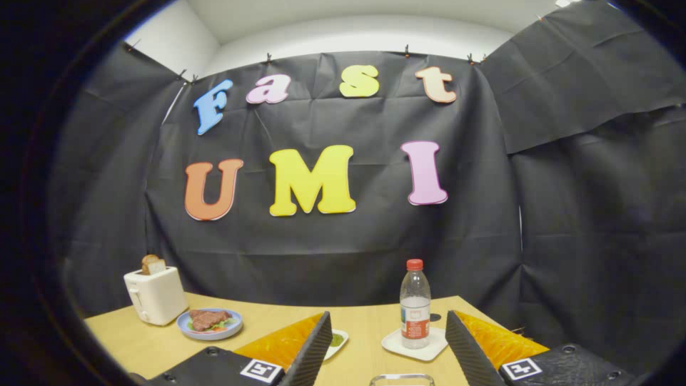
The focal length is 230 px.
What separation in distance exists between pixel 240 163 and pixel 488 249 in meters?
1.142

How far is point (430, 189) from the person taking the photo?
2.929 ft

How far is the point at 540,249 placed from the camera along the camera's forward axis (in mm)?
623

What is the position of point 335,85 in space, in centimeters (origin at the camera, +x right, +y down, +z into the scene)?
(-6.7, -59.6, 101.0)

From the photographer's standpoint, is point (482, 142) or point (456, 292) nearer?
point (456, 292)

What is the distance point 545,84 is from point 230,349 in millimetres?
1429

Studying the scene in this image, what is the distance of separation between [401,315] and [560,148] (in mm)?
850

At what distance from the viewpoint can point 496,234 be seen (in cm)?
79.0

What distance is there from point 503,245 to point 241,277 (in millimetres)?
1121

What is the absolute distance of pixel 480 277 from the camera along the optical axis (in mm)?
776

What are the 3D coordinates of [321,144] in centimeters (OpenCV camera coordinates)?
(-9.6, -23.3, 95.1)

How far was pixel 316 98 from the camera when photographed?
0.997m

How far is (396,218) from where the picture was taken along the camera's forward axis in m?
0.879

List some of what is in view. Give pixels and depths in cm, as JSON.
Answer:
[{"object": "small white square dish", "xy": [427, 352], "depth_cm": 32.2}]

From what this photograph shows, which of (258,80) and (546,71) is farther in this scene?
(258,80)

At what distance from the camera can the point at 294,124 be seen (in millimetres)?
967

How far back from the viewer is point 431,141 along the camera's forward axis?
930mm

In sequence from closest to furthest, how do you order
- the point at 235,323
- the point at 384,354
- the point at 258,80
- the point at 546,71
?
the point at 384,354 < the point at 235,323 < the point at 546,71 < the point at 258,80
